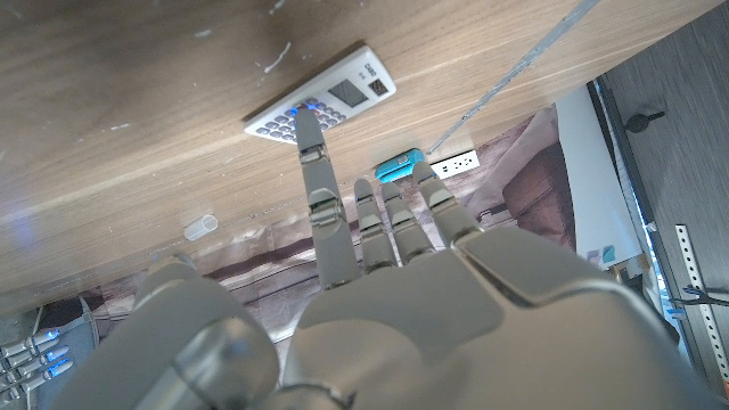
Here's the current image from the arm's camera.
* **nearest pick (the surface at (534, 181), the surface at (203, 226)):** surface at (203, 226)
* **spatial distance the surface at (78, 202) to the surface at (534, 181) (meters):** 0.909
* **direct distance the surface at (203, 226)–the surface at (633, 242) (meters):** 2.145
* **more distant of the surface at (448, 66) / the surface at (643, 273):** surface at (643, 273)
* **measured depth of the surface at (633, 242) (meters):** 1.486
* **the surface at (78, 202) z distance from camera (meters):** 0.185
